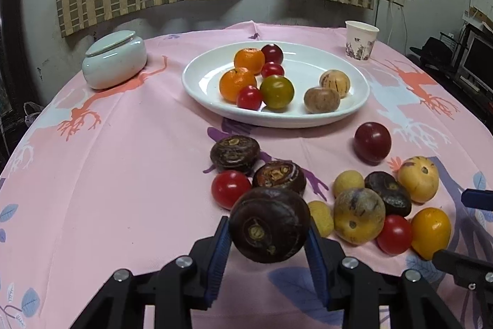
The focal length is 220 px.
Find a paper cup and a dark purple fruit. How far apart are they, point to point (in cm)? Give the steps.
Paper cup: pixel (361, 36), depth ≈ 33.9 cm
Dark purple fruit: pixel (269, 224), depth ≈ 9.9 cm
Gap across the image ≈ 33.8 cm
Depth gap = 33.9 - 9.9 = 24.0 cm
Straight-line distance = sqrt(gap across the image^2 + depth gap^2) = sqrt(33.8^2 + 24.0^2) = 41.5 cm
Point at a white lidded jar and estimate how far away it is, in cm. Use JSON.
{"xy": [115, 60], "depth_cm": 27.3}
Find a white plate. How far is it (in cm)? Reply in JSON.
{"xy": [354, 108], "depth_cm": 20.7}
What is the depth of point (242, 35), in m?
0.454
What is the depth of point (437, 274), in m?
0.122
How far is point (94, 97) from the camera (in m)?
0.279
